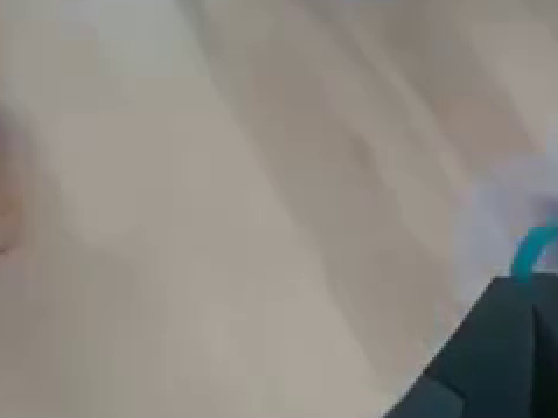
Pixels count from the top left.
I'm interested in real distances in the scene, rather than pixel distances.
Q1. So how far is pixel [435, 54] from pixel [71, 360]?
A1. approximately 9.8 inches

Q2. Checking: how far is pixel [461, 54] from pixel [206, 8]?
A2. approximately 5.9 inches

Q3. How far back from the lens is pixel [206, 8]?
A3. approximately 17.8 inches

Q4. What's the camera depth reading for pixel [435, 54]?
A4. approximately 17.1 inches

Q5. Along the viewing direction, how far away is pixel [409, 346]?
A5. approximately 14.1 inches

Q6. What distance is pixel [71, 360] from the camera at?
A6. approximately 14.4 inches

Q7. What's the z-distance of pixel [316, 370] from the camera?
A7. approximately 14.0 inches

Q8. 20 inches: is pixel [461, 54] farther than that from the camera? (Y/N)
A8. N

